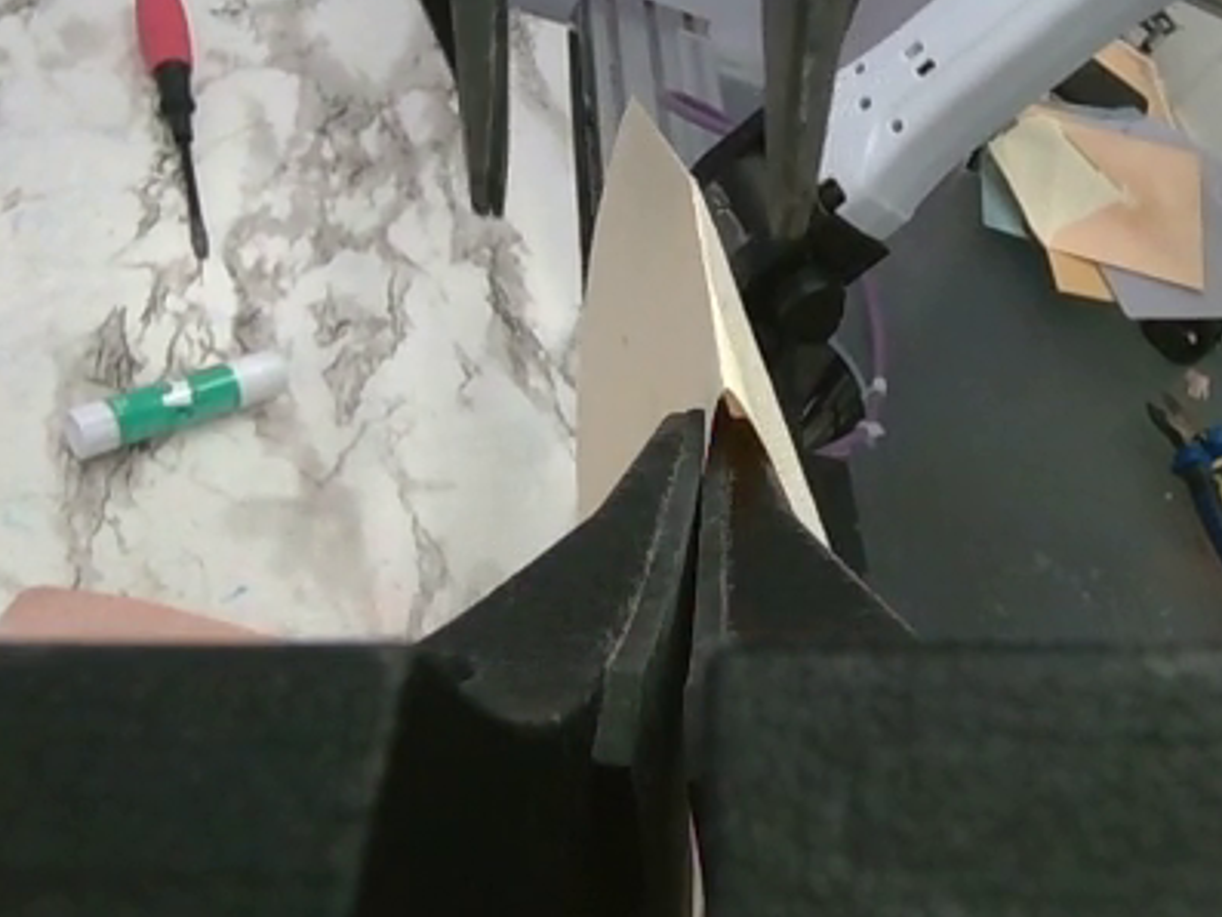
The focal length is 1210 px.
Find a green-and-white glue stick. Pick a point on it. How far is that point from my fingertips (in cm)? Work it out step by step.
Where the fingertips would meet: pixel (709, 445), depth ≈ 14.9 cm
Green-and-white glue stick: pixel (161, 407), depth ≈ 45.5 cm
Ahead = object depth - fingertip depth = 45.5 - 14.9 = 30.6 cm
Right of the fingertips ≈ -22.2 cm
Down from the fingertips ≈ 2.5 cm
Total distance = √(ahead² + right² + down²) = √(30.6² + (-22.2)² + 2.5²) = 37.9 cm
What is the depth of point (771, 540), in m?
0.101
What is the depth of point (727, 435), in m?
0.133
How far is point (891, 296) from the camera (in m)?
0.753
